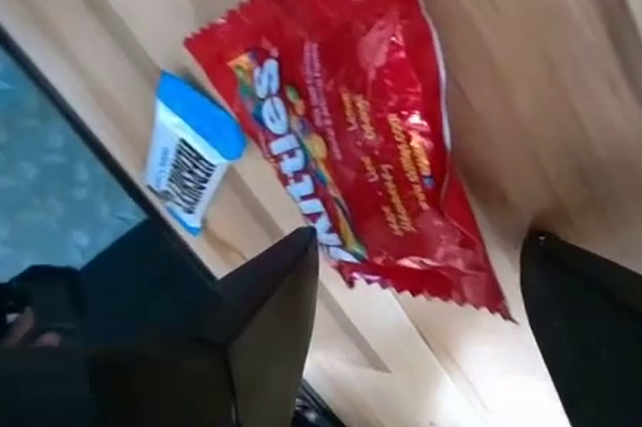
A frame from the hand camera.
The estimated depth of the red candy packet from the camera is 9.4 cm.
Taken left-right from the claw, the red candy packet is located 2.2 cm left.
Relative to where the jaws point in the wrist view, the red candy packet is 4.2 cm up.
